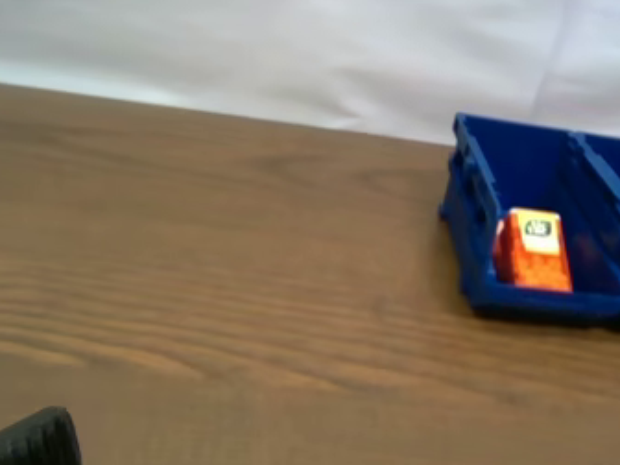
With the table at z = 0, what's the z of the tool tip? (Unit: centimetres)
~16.5 centimeters.

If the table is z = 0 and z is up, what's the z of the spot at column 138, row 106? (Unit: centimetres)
~0.0 centimeters.

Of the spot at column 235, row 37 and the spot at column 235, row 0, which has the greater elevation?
The spot at column 235, row 0.

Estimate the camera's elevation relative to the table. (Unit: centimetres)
~24.7 centimeters.

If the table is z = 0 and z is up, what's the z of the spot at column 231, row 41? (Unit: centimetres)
~7.5 centimeters.

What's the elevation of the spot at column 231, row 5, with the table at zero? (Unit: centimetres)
~10.8 centimeters.

